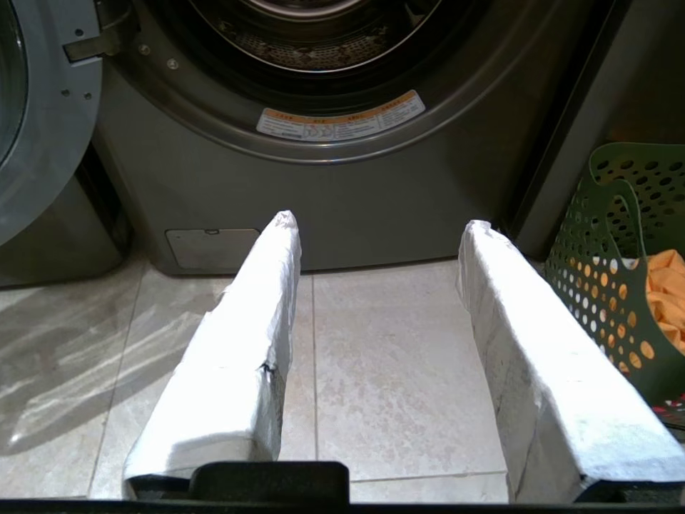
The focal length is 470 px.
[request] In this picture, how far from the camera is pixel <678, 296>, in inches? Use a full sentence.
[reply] From where the picture was taken, pixel <678, 296> is about 27.8in away.
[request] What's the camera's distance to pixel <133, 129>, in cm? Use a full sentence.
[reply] Pixel <133, 129> appears at a camera distance of 60.6cm.
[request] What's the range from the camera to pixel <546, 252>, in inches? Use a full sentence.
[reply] The camera is separated from pixel <546, 252> by 35.8in.
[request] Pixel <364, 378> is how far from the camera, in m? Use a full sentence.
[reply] Along the camera's viewing axis, pixel <364, 378> is 0.778m out.
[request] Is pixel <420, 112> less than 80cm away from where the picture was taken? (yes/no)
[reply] Yes.
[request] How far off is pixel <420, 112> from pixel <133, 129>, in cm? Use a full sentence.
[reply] The 3D distance between pixel <133, 129> and pixel <420, 112> comes to 38.6cm.
